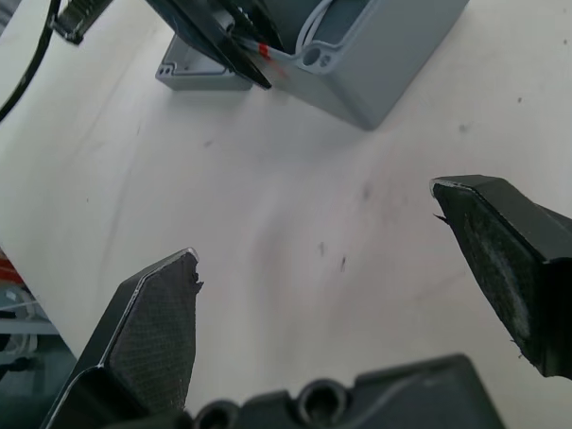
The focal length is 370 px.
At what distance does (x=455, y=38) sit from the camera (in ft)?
0.50

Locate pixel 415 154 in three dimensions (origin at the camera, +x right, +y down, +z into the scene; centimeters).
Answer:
(5.0, -2.3, 14.2)

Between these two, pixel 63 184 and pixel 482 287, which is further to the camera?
pixel 63 184

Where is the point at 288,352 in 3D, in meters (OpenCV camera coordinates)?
(0.001, 0.050, 0.134)

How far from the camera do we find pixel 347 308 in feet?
0.43

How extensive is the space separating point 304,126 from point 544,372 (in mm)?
128

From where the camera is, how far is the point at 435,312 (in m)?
0.12

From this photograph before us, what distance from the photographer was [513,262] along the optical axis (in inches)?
2.69

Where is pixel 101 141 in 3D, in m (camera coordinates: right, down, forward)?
(-0.121, -0.048, 0.241)

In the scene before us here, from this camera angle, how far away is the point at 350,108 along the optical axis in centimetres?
14.4

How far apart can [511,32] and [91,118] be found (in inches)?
9.92

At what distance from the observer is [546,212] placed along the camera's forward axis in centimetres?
7.0

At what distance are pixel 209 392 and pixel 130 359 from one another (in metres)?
0.08

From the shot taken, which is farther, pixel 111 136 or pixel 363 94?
pixel 111 136

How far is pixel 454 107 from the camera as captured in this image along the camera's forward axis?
14.3cm

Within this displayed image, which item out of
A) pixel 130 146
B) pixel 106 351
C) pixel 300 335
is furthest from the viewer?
pixel 130 146

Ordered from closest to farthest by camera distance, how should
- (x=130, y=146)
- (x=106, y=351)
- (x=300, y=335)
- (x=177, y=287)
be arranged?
(x=106, y=351)
(x=177, y=287)
(x=300, y=335)
(x=130, y=146)

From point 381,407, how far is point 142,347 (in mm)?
48

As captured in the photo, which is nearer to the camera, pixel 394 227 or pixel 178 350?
pixel 178 350

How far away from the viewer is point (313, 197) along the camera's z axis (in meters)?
0.15

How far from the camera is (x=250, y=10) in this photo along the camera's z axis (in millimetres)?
146

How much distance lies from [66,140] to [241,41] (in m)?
0.18

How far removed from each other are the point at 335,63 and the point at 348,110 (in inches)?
0.98
